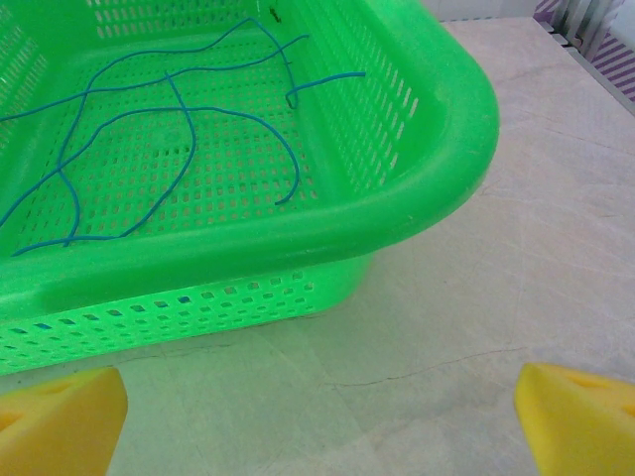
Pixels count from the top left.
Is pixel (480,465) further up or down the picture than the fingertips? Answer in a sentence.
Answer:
In the picture, pixel (480,465) appears further down.
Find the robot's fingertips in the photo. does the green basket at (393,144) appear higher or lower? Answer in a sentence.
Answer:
The green basket at (393,144) is higher in the photo.
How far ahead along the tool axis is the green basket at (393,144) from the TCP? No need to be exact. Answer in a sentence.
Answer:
Moving straight along its axis, the tool tip reaches the level of the green basket at (393,144) after 9 cm.
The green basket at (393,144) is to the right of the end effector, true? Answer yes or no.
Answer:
yes
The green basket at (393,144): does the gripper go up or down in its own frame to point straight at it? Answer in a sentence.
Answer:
To aim directly at the green basket at (393,144), the end effector must shift, in its own frame, up.
